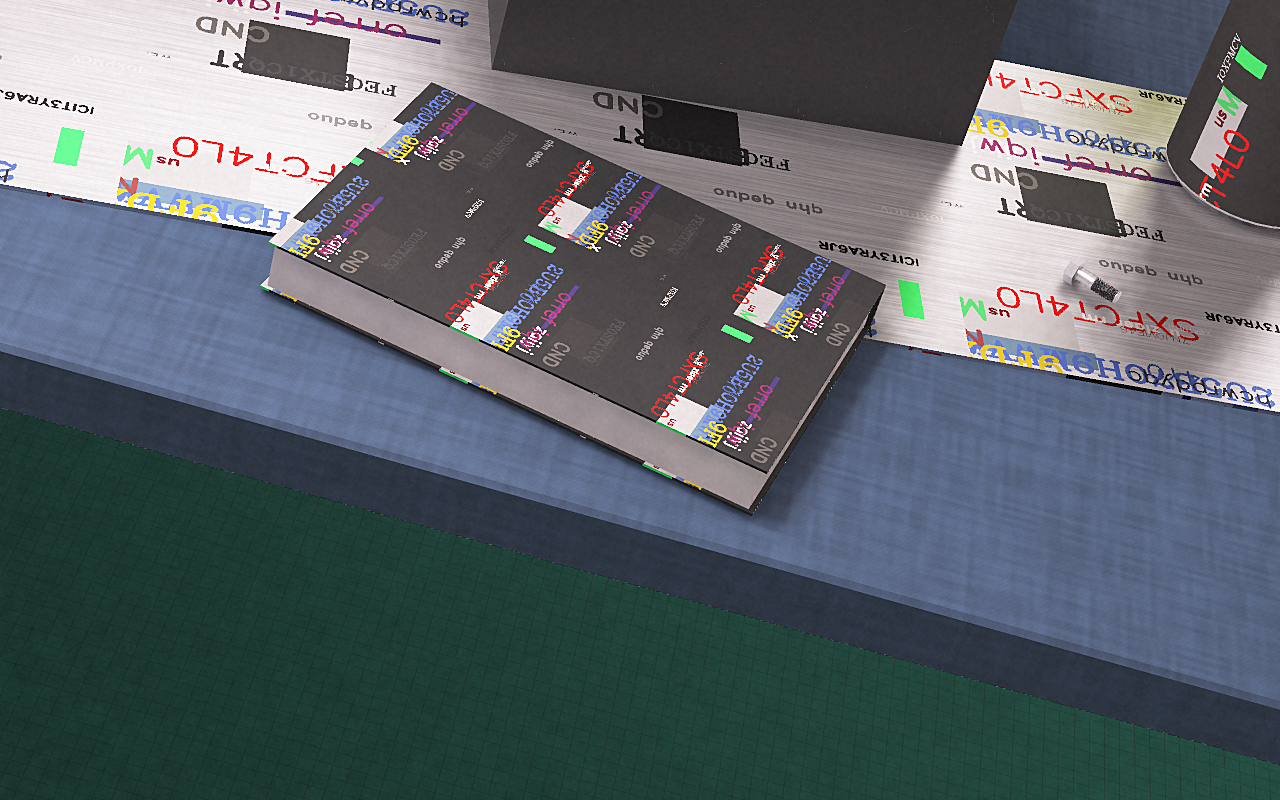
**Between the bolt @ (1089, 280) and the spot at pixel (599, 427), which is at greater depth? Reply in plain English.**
The bolt @ (1089, 280) is the more distant one.

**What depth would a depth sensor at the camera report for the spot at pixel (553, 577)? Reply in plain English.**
201.7cm.

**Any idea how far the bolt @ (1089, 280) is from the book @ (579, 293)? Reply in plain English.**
About 22.7cm apart.

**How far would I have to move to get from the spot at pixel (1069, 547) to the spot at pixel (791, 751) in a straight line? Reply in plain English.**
Somewhere around 101.2cm.

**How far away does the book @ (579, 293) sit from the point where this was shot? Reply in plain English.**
Roughly 95.3cm.

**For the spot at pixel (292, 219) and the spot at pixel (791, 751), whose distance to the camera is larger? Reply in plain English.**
I think the spot at pixel (791, 751).

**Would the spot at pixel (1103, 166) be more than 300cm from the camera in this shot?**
No.

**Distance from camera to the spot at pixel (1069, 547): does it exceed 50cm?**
Yes.

